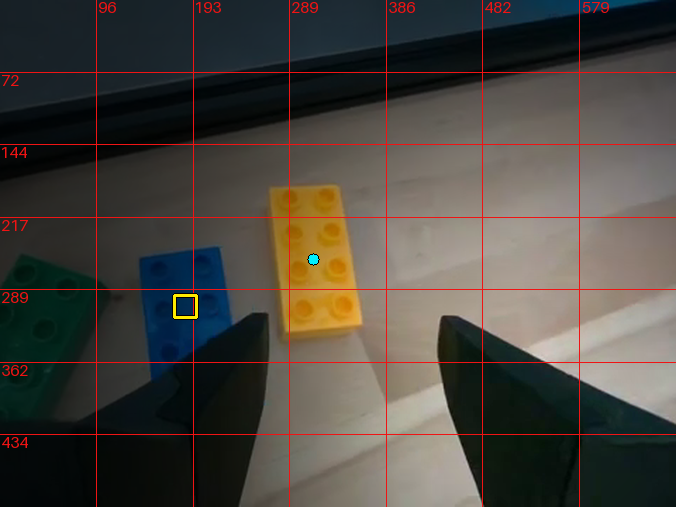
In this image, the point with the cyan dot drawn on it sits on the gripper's left.
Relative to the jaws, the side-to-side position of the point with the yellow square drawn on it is 0.059 m to the left.
